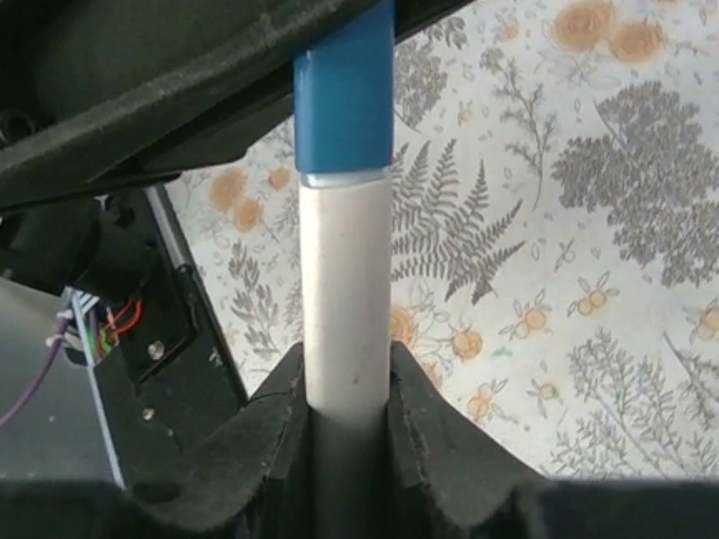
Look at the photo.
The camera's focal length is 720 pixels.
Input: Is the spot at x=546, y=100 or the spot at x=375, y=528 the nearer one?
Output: the spot at x=375, y=528
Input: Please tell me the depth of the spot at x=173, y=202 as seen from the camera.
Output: approximately 63.6cm
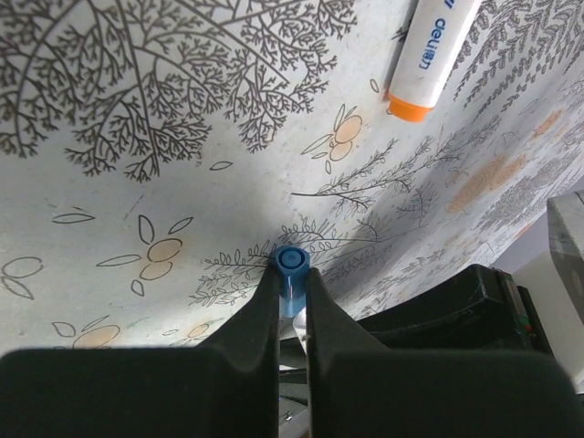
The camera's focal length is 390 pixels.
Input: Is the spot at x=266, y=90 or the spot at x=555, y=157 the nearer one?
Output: the spot at x=266, y=90
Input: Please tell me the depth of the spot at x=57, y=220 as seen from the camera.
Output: approximately 7.7cm
